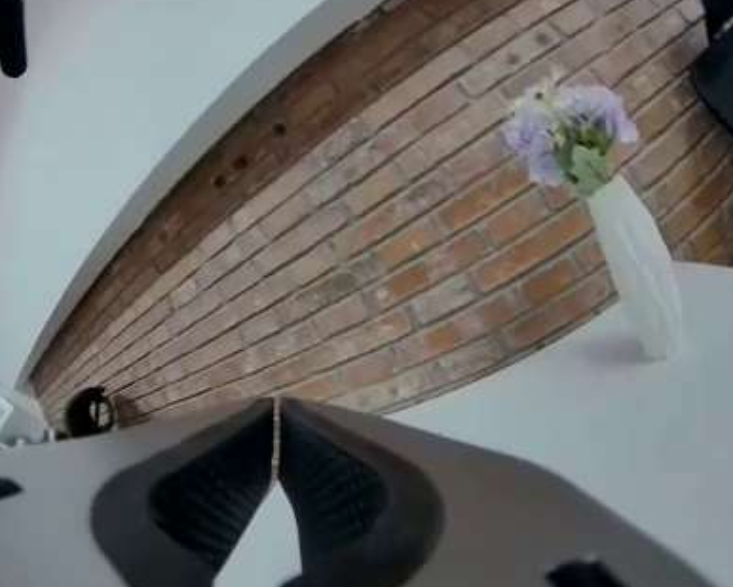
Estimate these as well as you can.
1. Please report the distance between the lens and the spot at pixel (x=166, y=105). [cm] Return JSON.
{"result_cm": 42.0}
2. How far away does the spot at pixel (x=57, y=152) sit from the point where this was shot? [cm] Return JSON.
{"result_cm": 51.6}
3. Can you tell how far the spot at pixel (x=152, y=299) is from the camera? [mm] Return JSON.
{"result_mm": 691}
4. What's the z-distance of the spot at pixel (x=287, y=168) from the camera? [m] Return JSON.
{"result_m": 0.548}
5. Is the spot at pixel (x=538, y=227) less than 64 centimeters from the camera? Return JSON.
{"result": true}
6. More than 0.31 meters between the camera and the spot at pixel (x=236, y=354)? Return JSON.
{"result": true}
